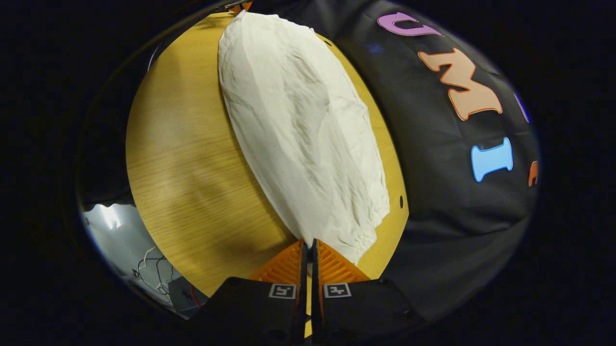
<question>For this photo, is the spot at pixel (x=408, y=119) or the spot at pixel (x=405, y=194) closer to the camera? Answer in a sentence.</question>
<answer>The spot at pixel (x=408, y=119) sits closer.</answer>
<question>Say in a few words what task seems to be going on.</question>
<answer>handling a piece of cloth</answer>
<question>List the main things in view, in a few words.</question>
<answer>white cloth, wooden table, gripper fingers, black fabric, colorful letters, cables</answer>
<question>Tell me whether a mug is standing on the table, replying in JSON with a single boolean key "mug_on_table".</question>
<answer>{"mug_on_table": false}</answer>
